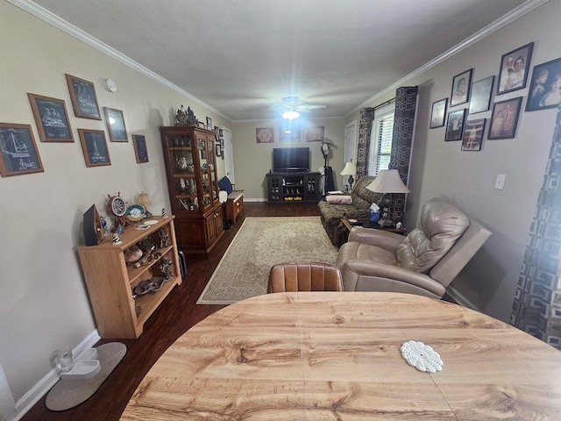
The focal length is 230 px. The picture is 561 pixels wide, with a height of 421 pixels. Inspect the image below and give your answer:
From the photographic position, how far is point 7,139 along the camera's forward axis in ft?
4.27

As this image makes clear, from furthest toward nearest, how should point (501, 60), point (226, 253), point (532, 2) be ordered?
point (226, 253)
point (501, 60)
point (532, 2)

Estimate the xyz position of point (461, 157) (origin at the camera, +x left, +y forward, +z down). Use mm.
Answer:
(-1725, 2186, -506)

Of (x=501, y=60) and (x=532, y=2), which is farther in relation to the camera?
(x=501, y=60)

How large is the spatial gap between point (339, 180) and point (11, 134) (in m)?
6.30

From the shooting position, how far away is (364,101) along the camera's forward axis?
14.9ft

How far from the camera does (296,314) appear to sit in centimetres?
101

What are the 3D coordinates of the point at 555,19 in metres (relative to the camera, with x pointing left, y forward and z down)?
(-1.67, 1.39, -1.16)

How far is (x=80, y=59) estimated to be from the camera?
1794 millimetres

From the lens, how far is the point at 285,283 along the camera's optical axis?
4.37ft

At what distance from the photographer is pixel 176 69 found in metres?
2.60

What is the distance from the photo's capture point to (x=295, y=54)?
2230 mm

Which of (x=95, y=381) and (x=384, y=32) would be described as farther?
(x=384, y=32)

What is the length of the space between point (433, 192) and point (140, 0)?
3058 millimetres

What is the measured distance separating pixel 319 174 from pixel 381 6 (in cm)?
492

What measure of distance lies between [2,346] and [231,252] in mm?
2321

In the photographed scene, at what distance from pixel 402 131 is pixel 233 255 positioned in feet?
9.22

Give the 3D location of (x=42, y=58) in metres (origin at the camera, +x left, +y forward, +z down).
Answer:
(1.56, 1.51, -1.00)

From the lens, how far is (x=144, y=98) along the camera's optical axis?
8.53 feet

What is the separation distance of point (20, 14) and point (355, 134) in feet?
17.1

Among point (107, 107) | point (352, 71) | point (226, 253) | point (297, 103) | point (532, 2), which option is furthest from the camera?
point (297, 103)

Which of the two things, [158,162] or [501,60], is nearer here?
[501,60]

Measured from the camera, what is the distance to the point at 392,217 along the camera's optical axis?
10.1 feet
